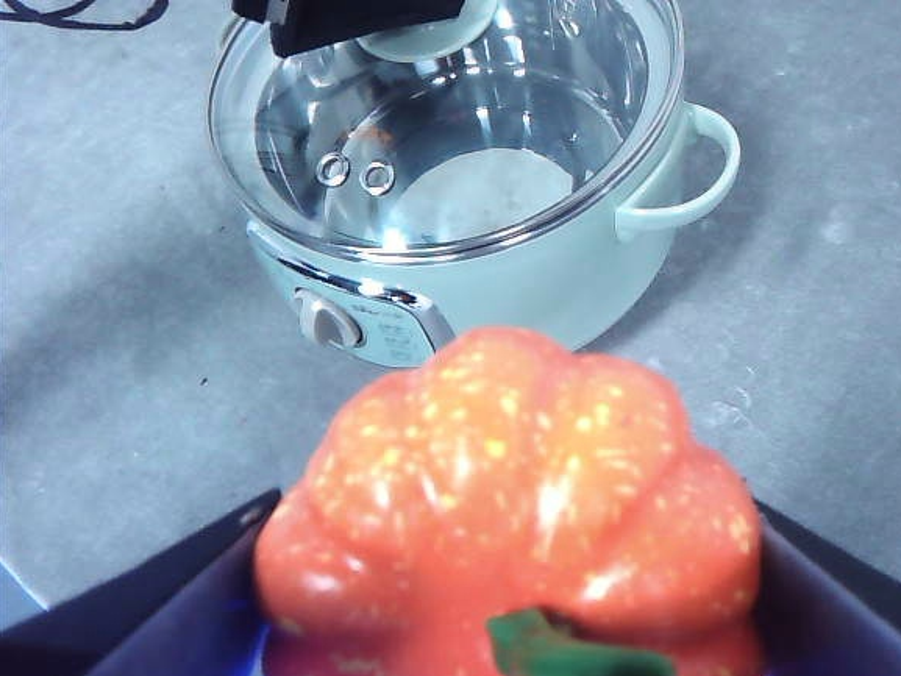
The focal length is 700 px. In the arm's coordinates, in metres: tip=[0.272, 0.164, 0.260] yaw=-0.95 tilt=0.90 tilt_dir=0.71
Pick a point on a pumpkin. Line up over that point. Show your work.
Pumpkin: at (512, 514)
Where the gripper would land: (508, 508)
Offset right in the picture: about 0.005 m
Offset up in the picture: about -0.016 m
Picture right, in the arm's axes = (cos(yaw), sin(yaw)) = (cos(-0.95), sin(-0.95)) = (0.582, -0.813)
Picture up, in the arm's axes = (-sin(yaw), cos(yaw)) = (0.813, 0.582)
Move = offset right * picture right + offset up * picture up = 0.005 * (0.582, -0.813) + (-0.016) * (0.813, 0.582) = (-0.010, -0.013) m
Goal = tip + move = (0.272, 0.164) + (-0.010, -0.013) = (0.262, 0.151) m
Distance to move = sqrt((-0.010)^2 + (-0.013)^2) = 0.016 m
Lined up before moving (within 0.02 m)? 0.016 < 0.02, so yes
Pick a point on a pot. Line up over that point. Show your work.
Pot: at (512, 291)
Where the gripper would land: (508, 508)
Offset right in the picture: about -0.012 m
Offset up in the picture: about 0.154 m
Picture right, in the arm's axes = (cos(yaw), sin(yaw)) = (cos(-0.95), sin(-0.95)) = (0.582, -0.813)
Picture up, in the arm's axes = (-sin(yaw), cos(yaw)) = (0.813, 0.582)
Move = offset right * picture right + offset up * picture up = -0.012 * (0.582, -0.813) + 0.154 * (0.813, 0.582) = (0.118, 0.099) m
Goal = tip + move = (0.272, 0.164) + (0.118, 0.099) = (0.390, 0.263) m
Distance to move = sqrt(0.118^2 + 0.099^2) = 0.154 m
Lined up before moving (within 0.02 m)? 0.154 >= 0.02, so no
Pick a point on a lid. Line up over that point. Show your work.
Lid: at (467, 127)
Where the gripper would land: (508, 508)
Offset right in the picture: about -0.049 m
Offset up in the picture: about 0.334 m
Picture right, in the arm's axes = (cos(yaw), sin(yaw)) = (cos(-0.95), sin(-0.95)) = (0.582, -0.813)
Picture up, in the arm's axes = (-sin(yaw), cos(yaw)) = (0.813, 0.582)
Move = offset right * picture right + offset up * picture up = -0.049 * (0.582, -0.813) + 0.334 * (0.813, 0.582) = (0.243, 0.234) m
Goal = tip + move = (0.272, 0.164) + (0.243, 0.234) = (0.515, 0.398) m
Distance to move = sqrt(0.243^2 + 0.234^2) = 0.337 m
Lined up before moving (within 0.02 m)? 0.337 >= 0.02, so no
